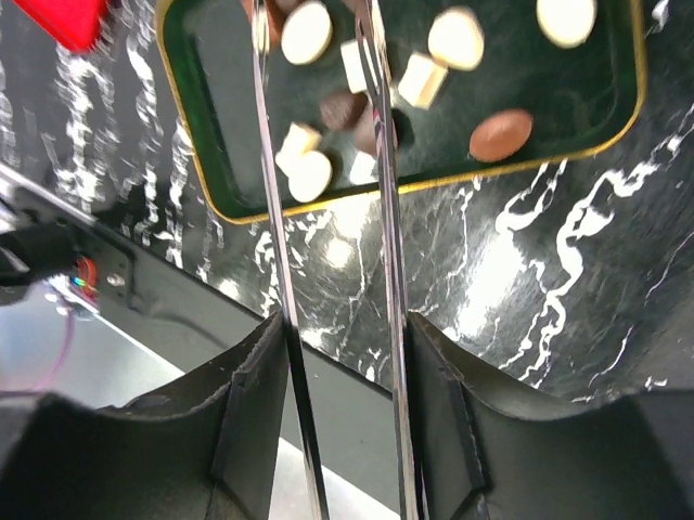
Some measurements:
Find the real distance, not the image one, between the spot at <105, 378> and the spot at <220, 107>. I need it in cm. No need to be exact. 41
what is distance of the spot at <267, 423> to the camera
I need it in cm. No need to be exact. 11
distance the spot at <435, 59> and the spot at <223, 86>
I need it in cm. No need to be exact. 18
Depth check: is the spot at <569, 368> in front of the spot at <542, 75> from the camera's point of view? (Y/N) N
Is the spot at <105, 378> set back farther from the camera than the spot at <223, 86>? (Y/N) Y
